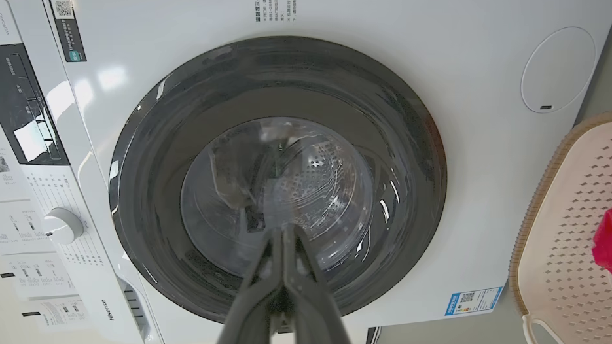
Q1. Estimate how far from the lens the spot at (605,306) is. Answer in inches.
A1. 18.2 in.

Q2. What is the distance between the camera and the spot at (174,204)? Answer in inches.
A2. Looks like 18.9 in.

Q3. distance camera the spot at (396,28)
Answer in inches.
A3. 17.4 in, roughly.

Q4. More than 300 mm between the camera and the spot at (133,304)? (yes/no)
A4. Yes.

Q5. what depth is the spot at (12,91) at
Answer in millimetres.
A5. Roughly 407 mm from the viewpoint.

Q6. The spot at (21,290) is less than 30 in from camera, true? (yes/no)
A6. No.

